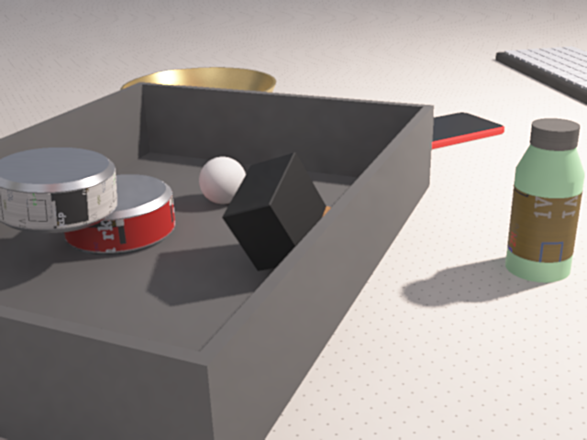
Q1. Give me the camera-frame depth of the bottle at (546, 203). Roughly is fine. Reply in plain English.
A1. About 46 centimeters.

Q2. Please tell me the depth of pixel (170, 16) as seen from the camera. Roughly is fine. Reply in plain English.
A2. Estimated at 162 centimeters.

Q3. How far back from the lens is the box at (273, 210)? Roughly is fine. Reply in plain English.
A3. Looks like 46 centimeters.

